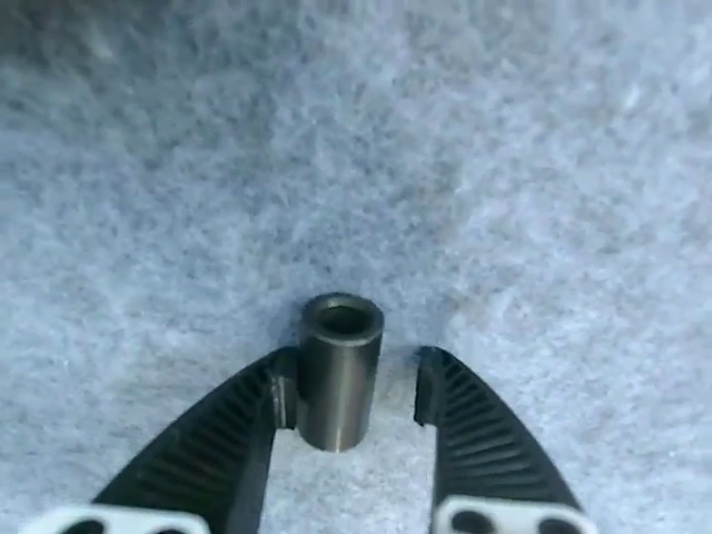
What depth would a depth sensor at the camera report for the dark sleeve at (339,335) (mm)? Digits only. 99
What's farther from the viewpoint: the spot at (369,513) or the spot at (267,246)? spot at (369,513)
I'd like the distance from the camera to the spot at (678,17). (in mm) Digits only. 81
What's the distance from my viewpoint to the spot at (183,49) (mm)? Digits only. 84
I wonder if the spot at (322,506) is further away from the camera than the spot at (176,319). Yes.
